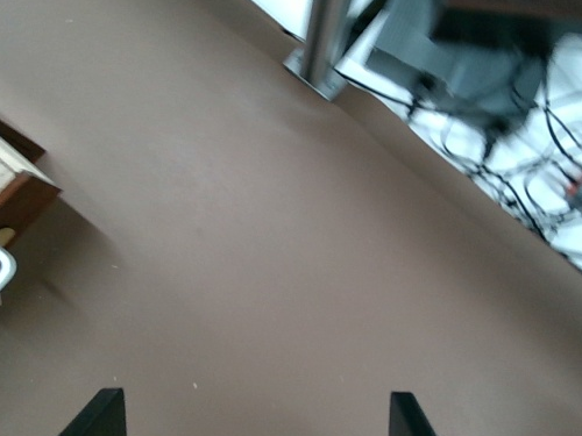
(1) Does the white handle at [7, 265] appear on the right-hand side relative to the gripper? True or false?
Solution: false
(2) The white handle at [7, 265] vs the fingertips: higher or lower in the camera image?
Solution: In the camera image, the white handle at [7, 265] appears higher than the fingertips.
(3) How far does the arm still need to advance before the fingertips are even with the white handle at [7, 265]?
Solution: The forward distance from the fingertips along the gripper's axis to the white handle at [7, 265] is 0.33 m.
